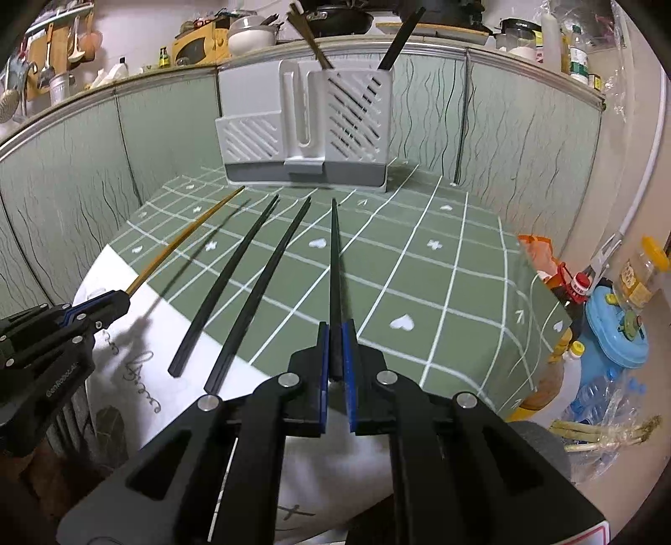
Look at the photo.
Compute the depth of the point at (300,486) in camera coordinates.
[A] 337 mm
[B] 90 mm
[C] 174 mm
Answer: [B] 90 mm
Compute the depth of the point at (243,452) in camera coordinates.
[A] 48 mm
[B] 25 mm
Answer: [A] 48 mm
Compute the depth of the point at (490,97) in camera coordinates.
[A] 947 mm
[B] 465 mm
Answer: [B] 465 mm
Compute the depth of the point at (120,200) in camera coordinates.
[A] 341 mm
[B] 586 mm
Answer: [B] 586 mm
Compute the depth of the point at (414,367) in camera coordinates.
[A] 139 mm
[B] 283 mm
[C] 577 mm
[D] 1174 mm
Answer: [A] 139 mm
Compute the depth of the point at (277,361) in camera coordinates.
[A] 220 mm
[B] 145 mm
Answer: [B] 145 mm
